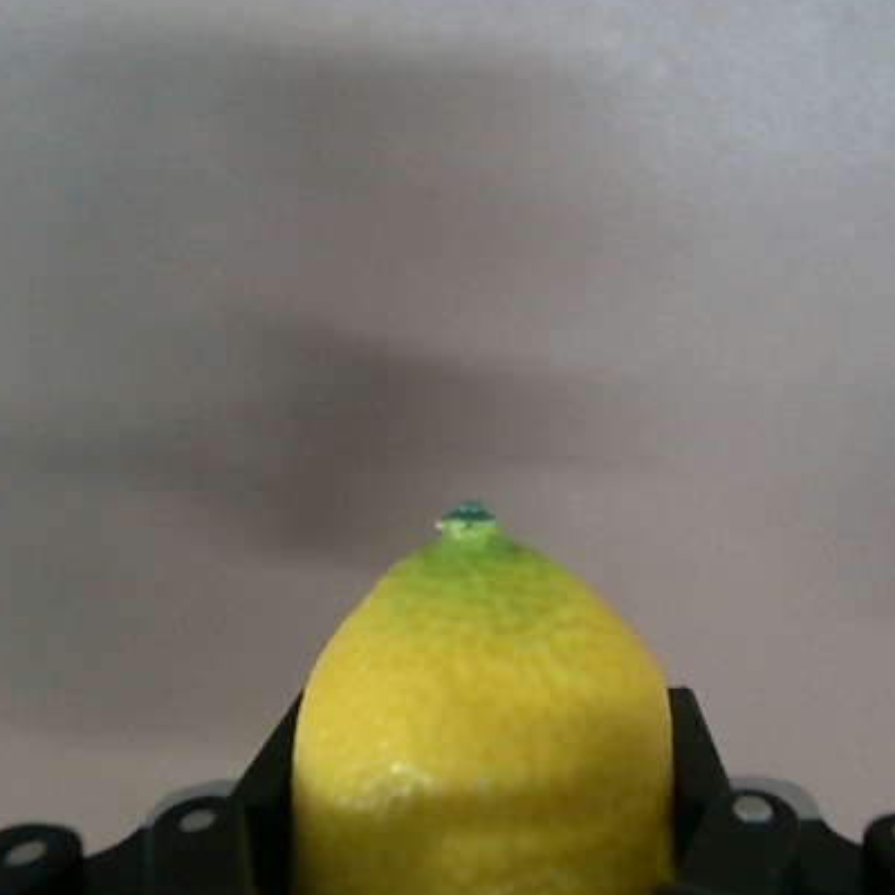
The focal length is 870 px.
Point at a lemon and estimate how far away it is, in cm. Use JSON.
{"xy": [483, 772], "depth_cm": 10.6}
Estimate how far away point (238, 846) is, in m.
0.105
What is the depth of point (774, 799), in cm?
11.4
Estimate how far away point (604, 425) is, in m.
0.290
